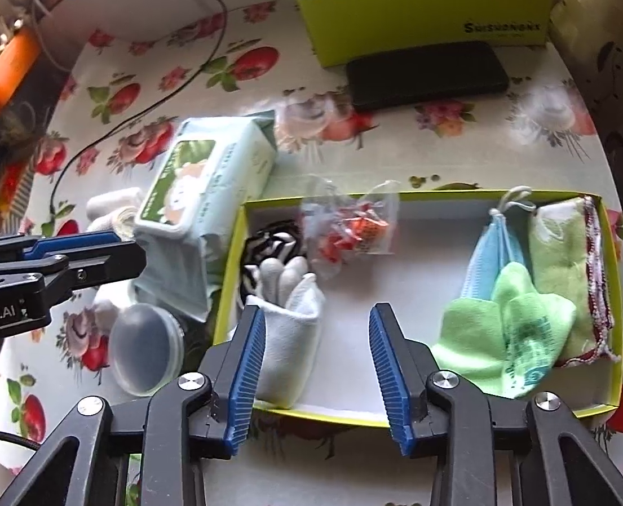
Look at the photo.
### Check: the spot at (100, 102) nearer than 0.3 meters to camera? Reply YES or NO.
NO

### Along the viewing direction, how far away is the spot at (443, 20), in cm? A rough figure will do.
28 centimeters

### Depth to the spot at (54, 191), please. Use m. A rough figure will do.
0.44 meters

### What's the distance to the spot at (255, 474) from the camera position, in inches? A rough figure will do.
9 inches

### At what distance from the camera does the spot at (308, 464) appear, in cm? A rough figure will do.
22 centimeters

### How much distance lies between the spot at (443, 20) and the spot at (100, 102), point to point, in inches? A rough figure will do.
22 inches

